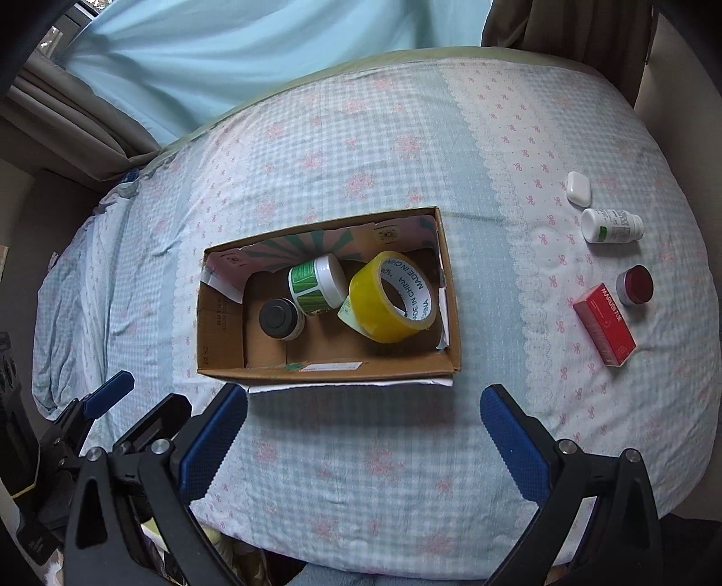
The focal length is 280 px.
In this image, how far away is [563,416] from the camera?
0.266 m

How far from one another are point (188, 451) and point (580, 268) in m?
0.432

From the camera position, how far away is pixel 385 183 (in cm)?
38.7

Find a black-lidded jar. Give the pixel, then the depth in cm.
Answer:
(279, 318), 34.3 cm

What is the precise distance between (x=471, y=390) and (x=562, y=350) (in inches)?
5.31

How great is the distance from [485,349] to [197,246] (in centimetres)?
54.3

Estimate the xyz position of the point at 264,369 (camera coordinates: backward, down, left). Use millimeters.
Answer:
(-323, 75, 121)

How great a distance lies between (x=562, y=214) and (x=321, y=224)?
1.110 feet

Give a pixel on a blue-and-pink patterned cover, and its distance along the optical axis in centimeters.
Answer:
(361, 135), 41.7 centimeters

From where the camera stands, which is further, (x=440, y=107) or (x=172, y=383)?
(x=172, y=383)

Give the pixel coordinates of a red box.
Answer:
[605, 324]

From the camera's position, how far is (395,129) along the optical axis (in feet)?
1.315

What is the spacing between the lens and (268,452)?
0.363 m

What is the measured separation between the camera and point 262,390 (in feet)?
0.933

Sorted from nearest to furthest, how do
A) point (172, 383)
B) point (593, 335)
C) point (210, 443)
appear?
point (210, 443) → point (593, 335) → point (172, 383)

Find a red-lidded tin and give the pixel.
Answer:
[636,283]

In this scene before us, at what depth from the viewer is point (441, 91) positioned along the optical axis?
0.389 metres

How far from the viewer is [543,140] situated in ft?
1.061

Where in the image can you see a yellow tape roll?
(391, 303)

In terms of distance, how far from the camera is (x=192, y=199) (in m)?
0.517

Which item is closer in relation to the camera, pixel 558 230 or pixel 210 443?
pixel 210 443

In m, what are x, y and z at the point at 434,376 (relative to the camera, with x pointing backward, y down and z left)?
(-0.242, 0.062, -0.067)

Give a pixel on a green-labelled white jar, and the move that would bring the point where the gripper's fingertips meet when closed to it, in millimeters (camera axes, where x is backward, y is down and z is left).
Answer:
(315,285), offset (-189, -64, 54)
